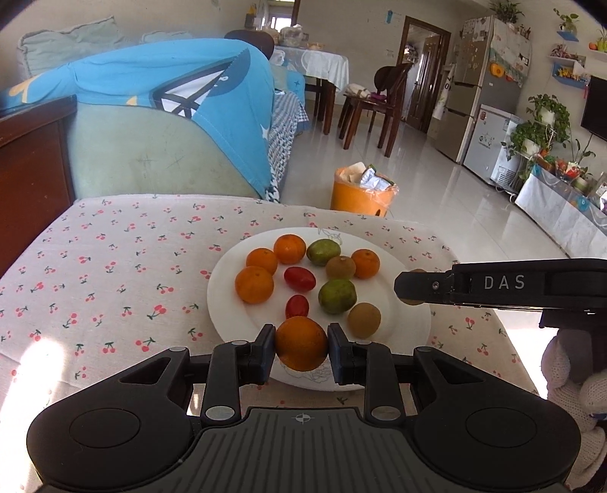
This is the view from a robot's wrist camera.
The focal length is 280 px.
Depth to point (x=349, y=139), please. Measure in inches. No need to be exact. Answer in JSON. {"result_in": 79}
depth of the white plate at (x=227, y=273)
Measure in inches. No need to be exact. Answer in JSON. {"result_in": 10}
Which of these is closer to the viewer: point (x=310, y=219) or point (x=434, y=373)? Answer in JSON. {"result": "point (x=434, y=373)"}
I'd like the distance from the camera to point (x=197, y=159). Measure in inches. No need to be exact. Answer in JSON. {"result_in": 14}
Can you tell how far point (x=102, y=65) is from the camera? Measure in inches. No need to be exact. Answer in JSON. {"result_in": 10}
Assess if point (x=117, y=252) is at a larger distance from the camera than point (x=368, y=32). Answer in JSON. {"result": false}
how far is the white plate at (x=227, y=273) from point (x=102, y=65) in real life
Measure in inches. No need to be exact. Answer in JSON. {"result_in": 14}
